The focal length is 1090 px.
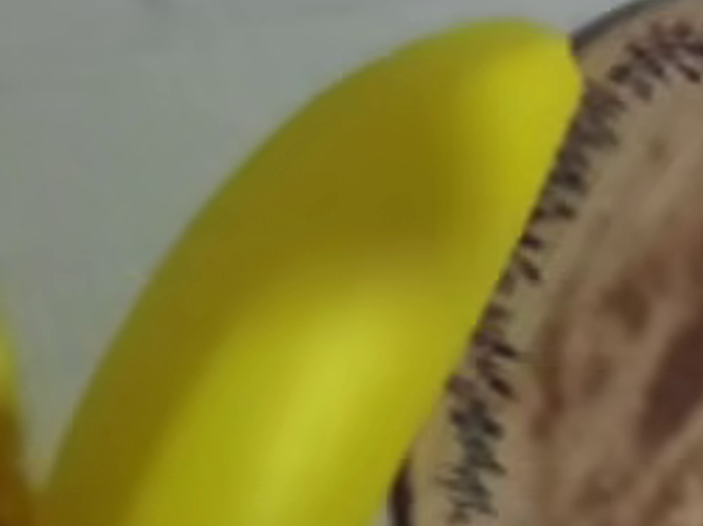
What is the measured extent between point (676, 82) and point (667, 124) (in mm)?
16

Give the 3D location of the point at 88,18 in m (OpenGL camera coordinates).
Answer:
(-0.080, 0.077, -0.325)

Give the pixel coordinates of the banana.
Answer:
(295,387)

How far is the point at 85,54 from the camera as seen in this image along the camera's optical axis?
325 millimetres

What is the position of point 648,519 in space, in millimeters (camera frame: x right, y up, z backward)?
(110, -90, -375)

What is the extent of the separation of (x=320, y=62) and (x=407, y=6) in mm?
36

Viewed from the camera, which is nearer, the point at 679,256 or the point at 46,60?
the point at 46,60

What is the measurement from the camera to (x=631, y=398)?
0.371 meters

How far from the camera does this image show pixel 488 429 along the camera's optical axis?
35.3 cm

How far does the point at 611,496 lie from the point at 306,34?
0.189 meters

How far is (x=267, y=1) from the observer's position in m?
0.341

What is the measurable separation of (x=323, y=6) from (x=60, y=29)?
85mm

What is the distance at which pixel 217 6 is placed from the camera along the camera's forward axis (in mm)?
336

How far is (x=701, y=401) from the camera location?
380 millimetres

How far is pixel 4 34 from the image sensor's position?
31.8cm

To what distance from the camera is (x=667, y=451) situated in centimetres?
37.7
